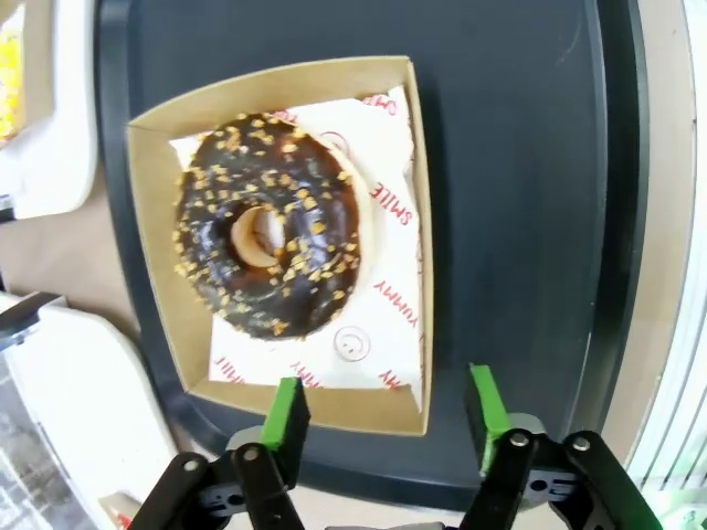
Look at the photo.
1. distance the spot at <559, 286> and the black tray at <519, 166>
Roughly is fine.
around 5 centimeters
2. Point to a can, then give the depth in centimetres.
I can't spot any can.
